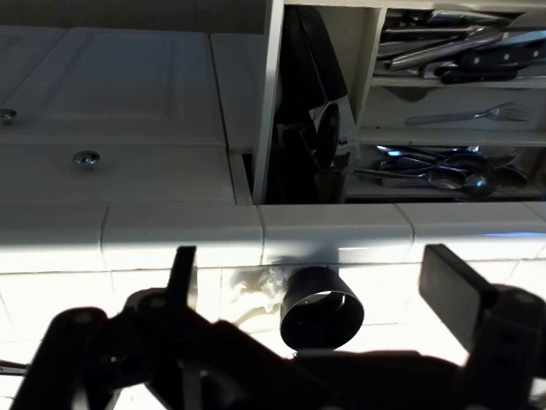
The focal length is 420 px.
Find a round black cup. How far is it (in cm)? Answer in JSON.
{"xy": [322, 309], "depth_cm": 46.7}
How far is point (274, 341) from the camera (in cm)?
50.4
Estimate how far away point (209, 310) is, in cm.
46.4
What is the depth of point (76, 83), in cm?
73.8
